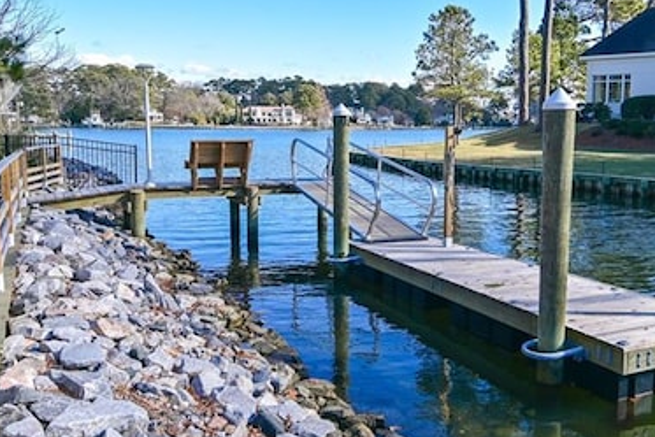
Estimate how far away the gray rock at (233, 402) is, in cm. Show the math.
Edges: (219, 390), (249, 419)
Real size ≈ 25.6 cm
Size in pixels = sqrt((249 - 219)^2 + (419 - 390)^2) = 42 px
Focal length ≈ 730 px
Distance = focal length * real size / size in pixels = 730 * 25.6 / 42 = 445.0 cm
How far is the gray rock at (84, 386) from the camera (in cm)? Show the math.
Edges: (55, 384), (109, 386)
Real size ≈ 28.6 cm
Size in pixels = sqrt((109 - 55)^2 + (386 - 384)^2) = 54 px
Distance = focal length * real size / size in pixels = 730 * 28.6 / 54 = 386.6 cm
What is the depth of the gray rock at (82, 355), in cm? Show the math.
Edges: (58, 356), (106, 356)
Real size ≈ 28.0 cm
Size in pixels = 106 - 58 = 48 px
Distance = focal length * real size / size in pixels = 730 * 28.0 / 48 = 425.8 cm
